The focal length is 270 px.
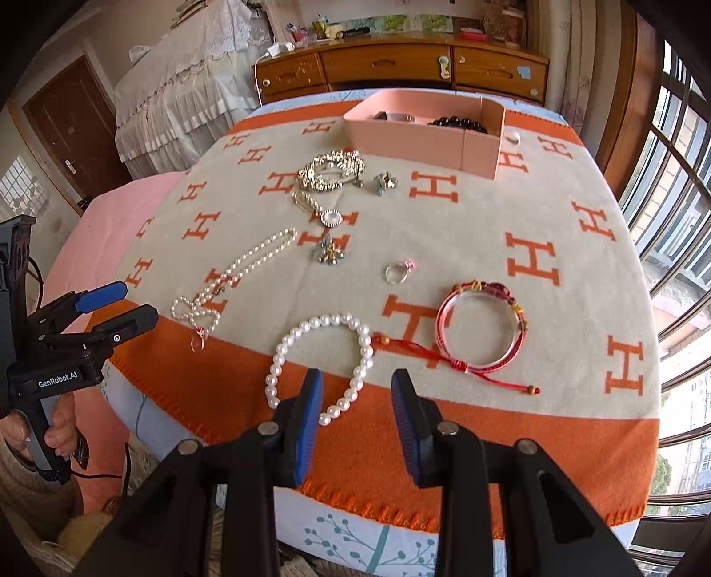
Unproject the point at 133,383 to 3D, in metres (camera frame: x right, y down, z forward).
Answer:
(-0.216, 0.075, 0.189)

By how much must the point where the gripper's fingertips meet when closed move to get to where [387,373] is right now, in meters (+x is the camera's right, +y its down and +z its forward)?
(0.018, 0.004, 0.032)

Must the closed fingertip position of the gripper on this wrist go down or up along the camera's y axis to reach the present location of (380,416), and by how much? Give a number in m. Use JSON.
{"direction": "down", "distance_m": 0.028}

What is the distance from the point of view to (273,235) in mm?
235

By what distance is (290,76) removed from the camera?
0.804m

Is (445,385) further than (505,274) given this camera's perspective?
No

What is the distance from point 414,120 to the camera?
27.6 cm

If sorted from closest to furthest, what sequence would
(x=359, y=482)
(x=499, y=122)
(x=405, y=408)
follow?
(x=405, y=408) < (x=359, y=482) < (x=499, y=122)

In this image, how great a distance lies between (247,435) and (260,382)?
0.345ft

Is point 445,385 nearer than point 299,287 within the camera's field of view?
Yes

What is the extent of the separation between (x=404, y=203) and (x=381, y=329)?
4.82 inches

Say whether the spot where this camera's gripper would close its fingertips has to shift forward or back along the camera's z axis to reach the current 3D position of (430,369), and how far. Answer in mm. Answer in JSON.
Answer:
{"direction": "forward", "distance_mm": 27}

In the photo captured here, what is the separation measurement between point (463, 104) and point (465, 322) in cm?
30.0

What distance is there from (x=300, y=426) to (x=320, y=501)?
0.090m

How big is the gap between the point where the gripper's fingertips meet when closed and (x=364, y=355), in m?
0.037

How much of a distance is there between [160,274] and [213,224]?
0.283 ft

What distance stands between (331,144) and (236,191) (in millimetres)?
137

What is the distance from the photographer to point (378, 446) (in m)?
0.140

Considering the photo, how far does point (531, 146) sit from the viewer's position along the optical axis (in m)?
0.252

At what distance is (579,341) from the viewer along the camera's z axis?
0.462 ft

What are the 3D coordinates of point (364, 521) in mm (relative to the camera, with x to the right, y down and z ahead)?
(4, 122, 118)

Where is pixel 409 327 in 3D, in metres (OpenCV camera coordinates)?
(0.034, 0.014, 0.173)

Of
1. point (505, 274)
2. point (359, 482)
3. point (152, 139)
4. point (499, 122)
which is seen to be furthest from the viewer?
point (152, 139)

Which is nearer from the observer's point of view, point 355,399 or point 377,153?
point 355,399

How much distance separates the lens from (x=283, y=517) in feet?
0.408

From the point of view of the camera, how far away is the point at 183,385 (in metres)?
0.180

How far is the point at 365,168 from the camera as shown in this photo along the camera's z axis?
266mm
